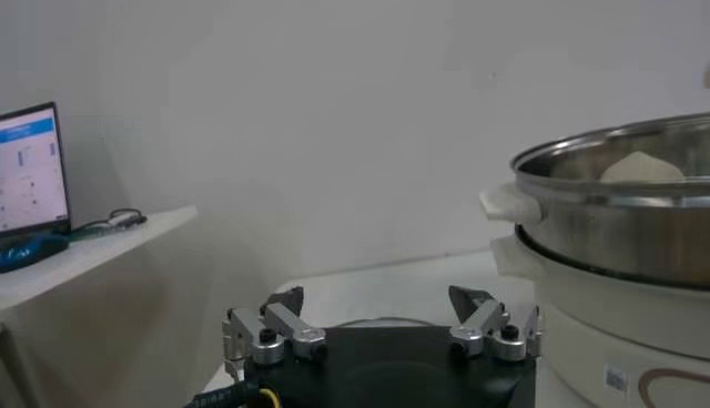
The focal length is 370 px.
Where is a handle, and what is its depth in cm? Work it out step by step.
Pixel: (508, 204)
Endpoints: (480, 202), (538, 202)
Span in pixels = 538 - 480 = 58 px
True span: about 5.7 cm
Depth = focal length * true span / span in pixels = 370 * 5.7 / 58 = 36.4 cm
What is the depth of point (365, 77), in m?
0.668
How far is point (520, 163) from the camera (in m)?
0.399
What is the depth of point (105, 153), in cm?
78.4
